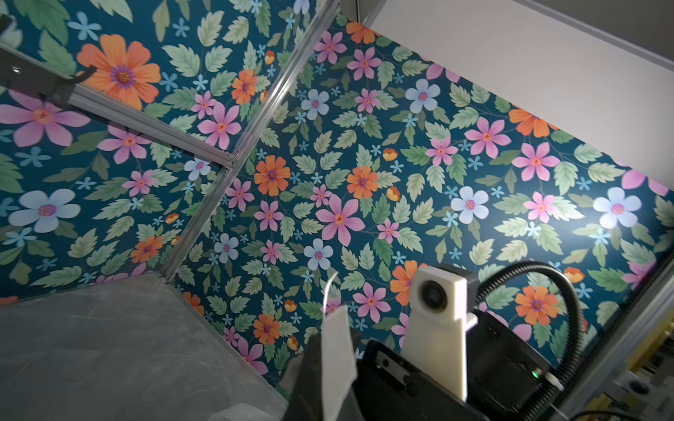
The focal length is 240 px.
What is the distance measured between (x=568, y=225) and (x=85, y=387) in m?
1.056

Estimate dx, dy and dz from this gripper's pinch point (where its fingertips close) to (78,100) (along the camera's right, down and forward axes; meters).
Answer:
(-0.366, -0.206, 0.253)

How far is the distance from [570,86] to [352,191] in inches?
23.34

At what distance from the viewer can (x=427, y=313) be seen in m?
0.169

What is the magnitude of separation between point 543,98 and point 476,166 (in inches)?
8.91

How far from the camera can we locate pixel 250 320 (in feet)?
2.429

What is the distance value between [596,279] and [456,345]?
69.0 centimetres

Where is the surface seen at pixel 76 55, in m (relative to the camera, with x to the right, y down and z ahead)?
(-0.363, -0.215, 0.342)

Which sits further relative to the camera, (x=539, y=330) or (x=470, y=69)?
(x=470, y=69)

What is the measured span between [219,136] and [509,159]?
78.1 cm

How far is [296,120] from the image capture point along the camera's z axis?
73.8 centimetres

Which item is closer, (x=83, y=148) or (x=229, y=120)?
(x=83, y=148)

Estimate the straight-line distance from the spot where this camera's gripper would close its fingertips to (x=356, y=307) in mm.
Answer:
621

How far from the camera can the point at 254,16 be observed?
1.753 feet

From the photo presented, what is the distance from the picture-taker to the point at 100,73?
14.83 inches

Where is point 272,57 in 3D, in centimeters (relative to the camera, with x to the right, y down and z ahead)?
(-14.7, -40.3, 65.3)

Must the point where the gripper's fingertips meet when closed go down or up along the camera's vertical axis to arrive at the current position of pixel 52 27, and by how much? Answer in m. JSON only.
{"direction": "up", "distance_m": 0.279}

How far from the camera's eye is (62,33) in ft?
1.047

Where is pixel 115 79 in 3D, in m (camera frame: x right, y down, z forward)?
(-0.354, -0.210, 0.398)

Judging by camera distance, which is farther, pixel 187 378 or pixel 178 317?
pixel 178 317

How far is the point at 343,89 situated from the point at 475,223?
510mm

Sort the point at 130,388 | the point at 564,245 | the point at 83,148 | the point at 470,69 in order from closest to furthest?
1. the point at 83,148
2. the point at 130,388
3. the point at 564,245
4. the point at 470,69

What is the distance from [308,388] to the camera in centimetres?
6.7

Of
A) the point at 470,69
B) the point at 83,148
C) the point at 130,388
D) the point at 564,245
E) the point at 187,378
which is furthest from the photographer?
the point at 470,69

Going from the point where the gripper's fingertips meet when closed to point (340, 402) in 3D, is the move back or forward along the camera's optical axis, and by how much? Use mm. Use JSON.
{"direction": "back", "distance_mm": 33}

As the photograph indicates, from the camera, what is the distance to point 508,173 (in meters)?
0.604

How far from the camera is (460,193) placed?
2.049ft
